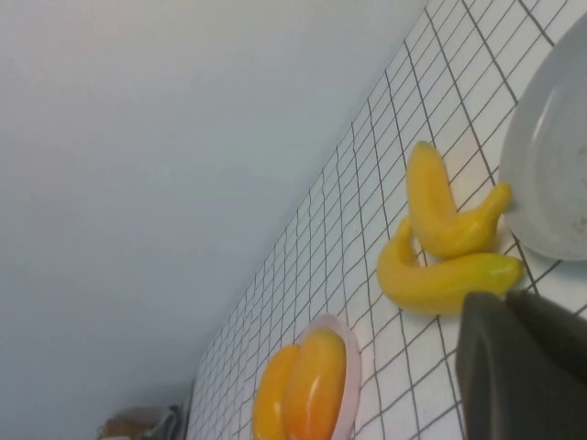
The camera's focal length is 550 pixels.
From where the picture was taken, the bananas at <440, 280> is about 16 in away.
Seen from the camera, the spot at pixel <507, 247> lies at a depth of 16 in.
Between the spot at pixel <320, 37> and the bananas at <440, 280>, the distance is 18 in.
